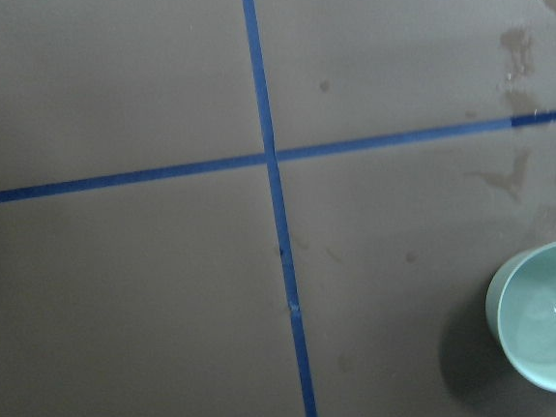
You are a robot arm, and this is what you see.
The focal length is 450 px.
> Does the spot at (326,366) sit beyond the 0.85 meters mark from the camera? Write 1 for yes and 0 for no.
0
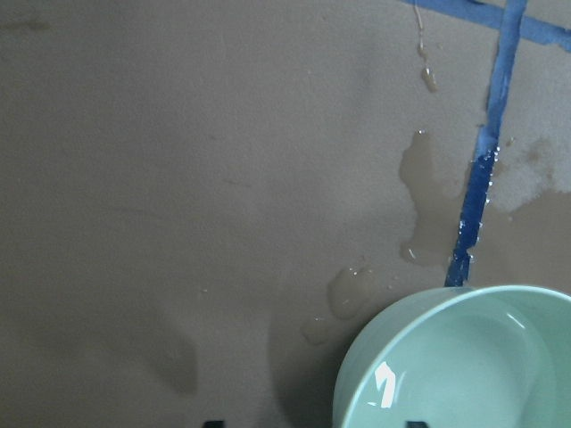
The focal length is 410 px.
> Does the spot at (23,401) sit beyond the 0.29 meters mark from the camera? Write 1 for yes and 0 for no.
0
